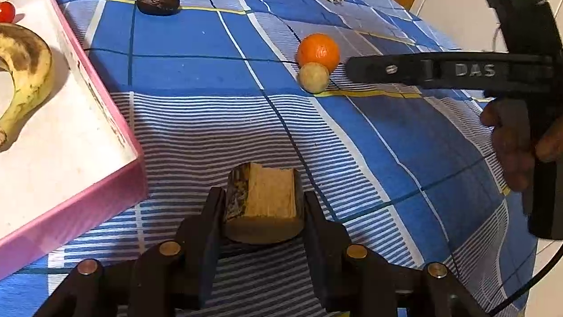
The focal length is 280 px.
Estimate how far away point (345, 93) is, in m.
0.236
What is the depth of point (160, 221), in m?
0.106
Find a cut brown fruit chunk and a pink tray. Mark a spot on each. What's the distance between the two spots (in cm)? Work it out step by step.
Cut brown fruit chunk: pixel (263, 202), depth ≈ 9.9 cm
Pink tray: pixel (101, 99), depth ≈ 11.0 cm
Gap across the image ≈ 8.3 cm
Depth gap = 11.0 − 9.9 = 1.1 cm
Straight-line distance = √(gap across the image² + depth gap²) = √(8.3² + 1.1²) = 8.4 cm
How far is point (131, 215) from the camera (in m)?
0.103
